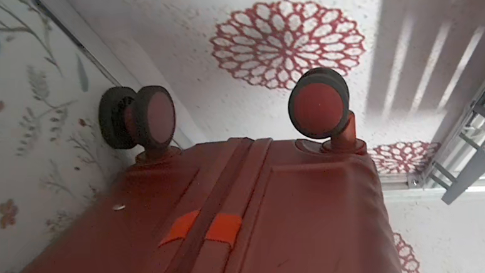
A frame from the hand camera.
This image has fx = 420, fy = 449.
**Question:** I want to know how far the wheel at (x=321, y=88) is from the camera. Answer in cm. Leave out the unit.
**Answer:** 34.0

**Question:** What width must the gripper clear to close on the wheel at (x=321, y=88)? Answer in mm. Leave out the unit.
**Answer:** 49

